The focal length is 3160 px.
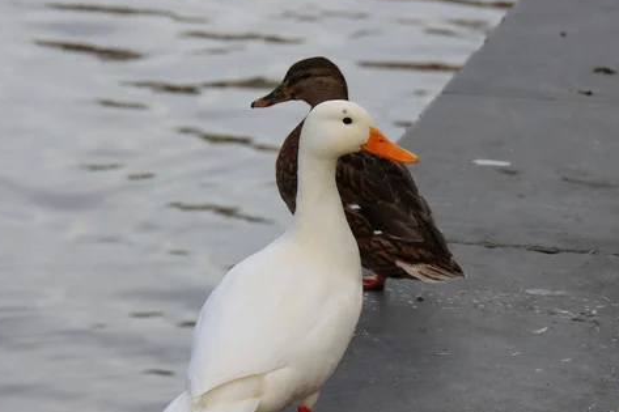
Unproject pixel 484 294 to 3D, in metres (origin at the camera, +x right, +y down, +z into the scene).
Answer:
(0.61, 0.31, 11.03)

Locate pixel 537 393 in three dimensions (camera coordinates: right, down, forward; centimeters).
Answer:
(69, 57, 954)

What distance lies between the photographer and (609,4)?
714 inches

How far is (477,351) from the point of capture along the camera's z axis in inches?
399

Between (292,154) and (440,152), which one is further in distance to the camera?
(440,152)

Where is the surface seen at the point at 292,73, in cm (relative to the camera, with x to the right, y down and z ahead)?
(-7, -51, 1220)

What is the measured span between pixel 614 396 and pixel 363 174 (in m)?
1.96

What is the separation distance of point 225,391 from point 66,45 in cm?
1250

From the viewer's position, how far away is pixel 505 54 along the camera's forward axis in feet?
54.1

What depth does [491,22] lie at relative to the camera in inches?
868

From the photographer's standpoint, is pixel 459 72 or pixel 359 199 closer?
pixel 359 199

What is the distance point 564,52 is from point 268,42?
4.43m

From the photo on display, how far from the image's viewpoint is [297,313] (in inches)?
337

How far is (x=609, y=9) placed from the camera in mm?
17932

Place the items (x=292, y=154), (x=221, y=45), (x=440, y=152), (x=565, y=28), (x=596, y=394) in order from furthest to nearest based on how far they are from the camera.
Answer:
1. (x=221, y=45)
2. (x=565, y=28)
3. (x=440, y=152)
4. (x=292, y=154)
5. (x=596, y=394)

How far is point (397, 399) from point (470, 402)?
22cm

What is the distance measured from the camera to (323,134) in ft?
29.8

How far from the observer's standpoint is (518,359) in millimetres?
10001

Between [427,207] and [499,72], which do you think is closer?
[427,207]

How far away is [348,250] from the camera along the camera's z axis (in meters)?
9.18

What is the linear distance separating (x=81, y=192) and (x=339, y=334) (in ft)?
23.5

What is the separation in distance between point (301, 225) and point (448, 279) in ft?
5.77

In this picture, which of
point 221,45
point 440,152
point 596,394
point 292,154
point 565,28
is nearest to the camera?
point 596,394
